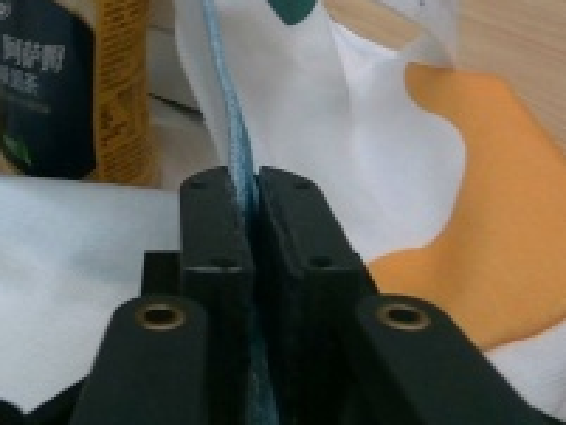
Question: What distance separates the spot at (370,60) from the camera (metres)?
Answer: Looks like 0.268 metres.

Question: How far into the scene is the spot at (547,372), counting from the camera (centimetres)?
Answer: Roughly 16.4 centimetres.

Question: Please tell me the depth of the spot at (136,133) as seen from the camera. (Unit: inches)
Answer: The camera is 7.9 inches from the spot at (136,133).

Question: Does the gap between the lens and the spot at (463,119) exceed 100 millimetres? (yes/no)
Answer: yes

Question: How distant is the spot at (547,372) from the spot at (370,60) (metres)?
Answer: Close to 0.150 metres.

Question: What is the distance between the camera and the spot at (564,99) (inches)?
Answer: Looks like 12.7 inches.

